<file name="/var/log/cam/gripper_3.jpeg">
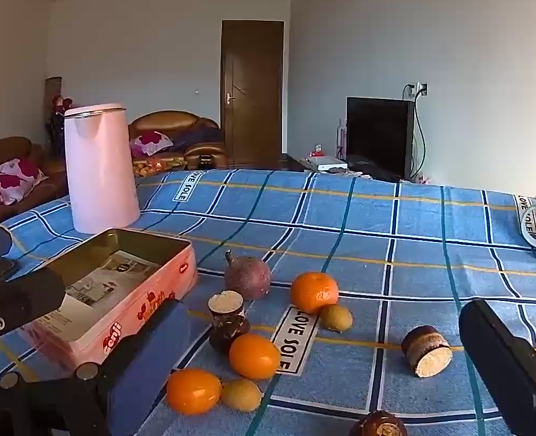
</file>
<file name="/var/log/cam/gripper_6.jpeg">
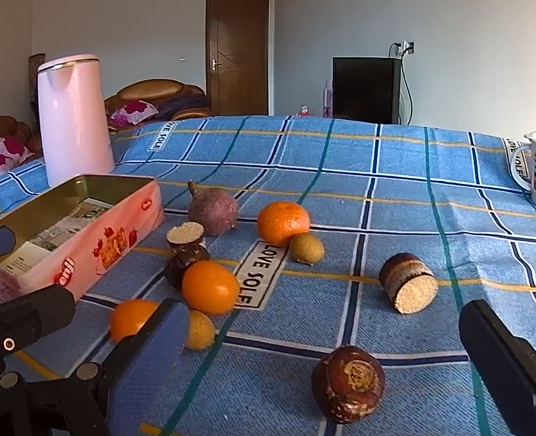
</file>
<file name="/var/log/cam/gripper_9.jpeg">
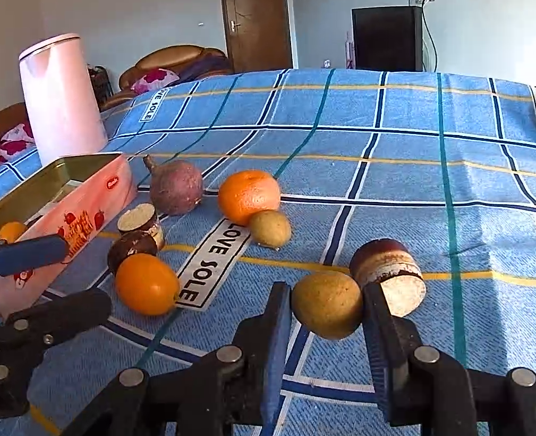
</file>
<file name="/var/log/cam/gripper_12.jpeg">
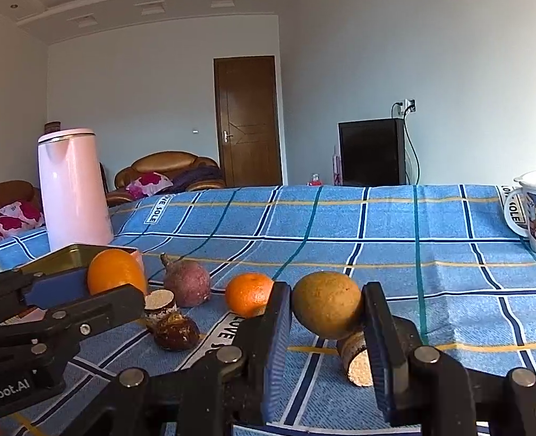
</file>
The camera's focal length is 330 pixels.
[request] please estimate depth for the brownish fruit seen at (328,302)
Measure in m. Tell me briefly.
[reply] Close to 0.1 m.
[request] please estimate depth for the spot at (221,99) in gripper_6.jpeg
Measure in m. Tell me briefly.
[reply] 4.3 m or so.
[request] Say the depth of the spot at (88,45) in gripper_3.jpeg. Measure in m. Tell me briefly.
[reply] Estimated at 3.5 m.
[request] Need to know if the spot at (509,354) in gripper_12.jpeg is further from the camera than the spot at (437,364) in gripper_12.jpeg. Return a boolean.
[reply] True
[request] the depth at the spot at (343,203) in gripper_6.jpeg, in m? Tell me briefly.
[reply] Somewhere near 0.4 m.
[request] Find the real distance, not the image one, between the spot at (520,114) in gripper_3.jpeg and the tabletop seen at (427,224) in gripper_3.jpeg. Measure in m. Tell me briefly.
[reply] Around 1.0 m, point to point.
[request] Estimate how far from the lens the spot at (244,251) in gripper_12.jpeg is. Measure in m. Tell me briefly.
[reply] Estimated at 0.5 m.
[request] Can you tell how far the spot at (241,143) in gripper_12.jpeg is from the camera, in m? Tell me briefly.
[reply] The depth is 4.6 m.
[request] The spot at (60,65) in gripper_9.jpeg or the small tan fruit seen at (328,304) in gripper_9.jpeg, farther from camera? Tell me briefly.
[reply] That would be the spot at (60,65) in gripper_9.jpeg.
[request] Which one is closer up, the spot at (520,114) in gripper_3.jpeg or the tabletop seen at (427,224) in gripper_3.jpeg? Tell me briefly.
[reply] Looks like the tabletop seen at (427,224) in gripper_3.jpeg.
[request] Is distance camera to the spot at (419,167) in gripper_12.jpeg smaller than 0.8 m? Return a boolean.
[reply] False
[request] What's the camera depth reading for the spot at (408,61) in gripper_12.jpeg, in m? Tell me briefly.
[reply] 1.6 m from the camera.
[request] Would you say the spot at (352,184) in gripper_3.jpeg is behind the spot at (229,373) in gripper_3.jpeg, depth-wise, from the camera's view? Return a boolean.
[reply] True
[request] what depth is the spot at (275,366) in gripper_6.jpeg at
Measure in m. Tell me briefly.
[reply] It's about 0.2 m away.
